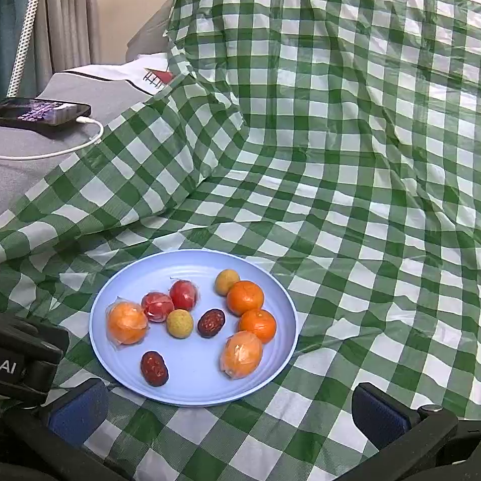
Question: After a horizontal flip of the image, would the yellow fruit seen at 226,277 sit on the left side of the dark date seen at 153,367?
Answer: yes

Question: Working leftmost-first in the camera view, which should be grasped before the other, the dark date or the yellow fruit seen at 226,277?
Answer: the dark date

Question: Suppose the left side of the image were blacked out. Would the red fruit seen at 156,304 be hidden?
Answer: yes

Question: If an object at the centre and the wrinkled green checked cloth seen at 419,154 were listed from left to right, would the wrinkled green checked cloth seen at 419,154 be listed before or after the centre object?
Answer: after

